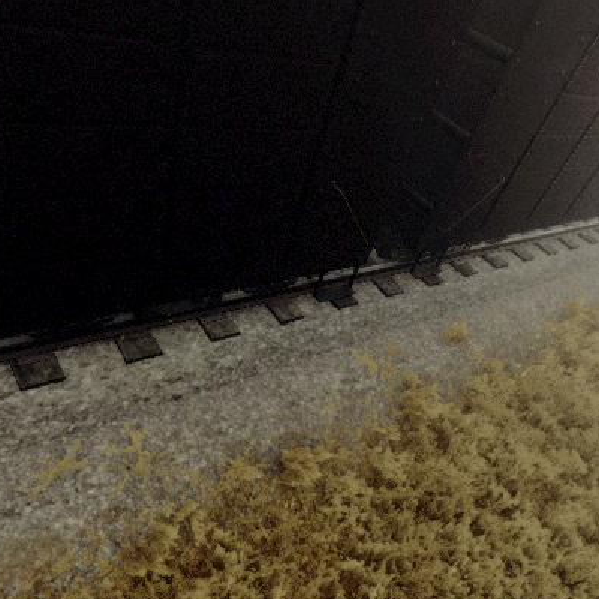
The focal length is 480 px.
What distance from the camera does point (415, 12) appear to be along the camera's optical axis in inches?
162

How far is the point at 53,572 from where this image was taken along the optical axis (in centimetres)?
388

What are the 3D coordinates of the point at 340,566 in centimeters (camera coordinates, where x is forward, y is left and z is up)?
(460, -42, -275)

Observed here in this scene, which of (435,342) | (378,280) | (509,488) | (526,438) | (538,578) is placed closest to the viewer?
(538,578)

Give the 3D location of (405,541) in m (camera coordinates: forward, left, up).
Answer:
(4.87, -1.15, -2.63)

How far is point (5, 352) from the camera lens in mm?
4940

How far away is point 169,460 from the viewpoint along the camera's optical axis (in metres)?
4.74

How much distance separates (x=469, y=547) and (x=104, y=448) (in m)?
4.14

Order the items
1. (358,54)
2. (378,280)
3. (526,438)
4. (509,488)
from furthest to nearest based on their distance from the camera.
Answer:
1. (378,280)
2. (526,438)
3. (509,488)
4. (358,54)

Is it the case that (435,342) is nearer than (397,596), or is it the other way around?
(397,596)

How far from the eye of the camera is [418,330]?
7531mm

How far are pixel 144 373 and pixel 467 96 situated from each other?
479 cm

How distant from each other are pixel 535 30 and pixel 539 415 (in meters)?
5.17

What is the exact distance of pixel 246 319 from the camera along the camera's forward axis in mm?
6435

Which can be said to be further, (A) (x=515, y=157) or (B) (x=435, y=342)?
(B) (x=435, y=342)

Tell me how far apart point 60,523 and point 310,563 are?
2.47 metres

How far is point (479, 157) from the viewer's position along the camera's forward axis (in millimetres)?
6007

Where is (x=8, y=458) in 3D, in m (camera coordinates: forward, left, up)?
(4.35, 2.67, -1.49)

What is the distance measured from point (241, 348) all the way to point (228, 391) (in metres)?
0.64

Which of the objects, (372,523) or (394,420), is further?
(394,420)

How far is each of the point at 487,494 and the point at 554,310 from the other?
4.72 m

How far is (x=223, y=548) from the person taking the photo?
4410mm

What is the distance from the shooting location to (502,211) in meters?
7.30
